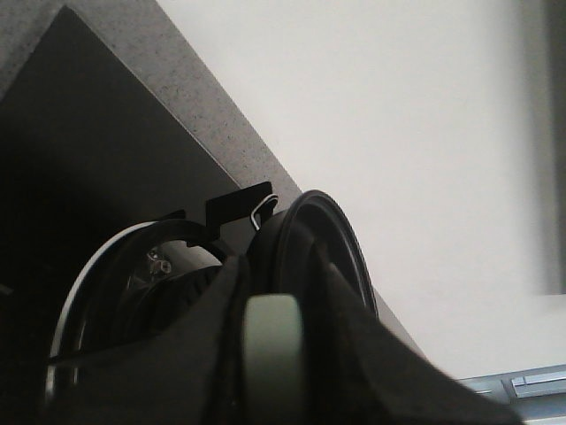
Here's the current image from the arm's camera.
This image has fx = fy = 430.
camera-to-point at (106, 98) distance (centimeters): 27
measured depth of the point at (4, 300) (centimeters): 18
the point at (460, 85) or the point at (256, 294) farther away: point at (460, 85)
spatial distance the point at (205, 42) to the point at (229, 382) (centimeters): 36
